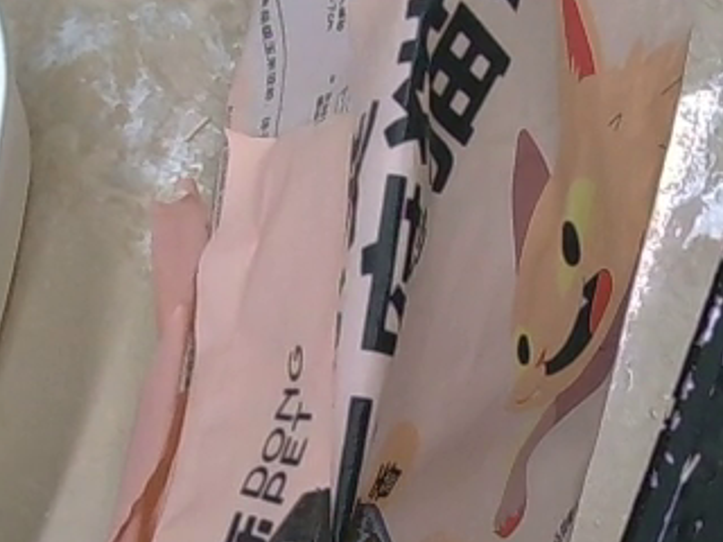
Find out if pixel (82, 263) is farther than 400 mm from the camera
No
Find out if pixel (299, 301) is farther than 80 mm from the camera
Yes
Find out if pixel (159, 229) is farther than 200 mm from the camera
Yes
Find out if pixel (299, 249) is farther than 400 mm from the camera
No
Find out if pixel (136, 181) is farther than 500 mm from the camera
No
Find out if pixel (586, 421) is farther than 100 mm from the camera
Yes
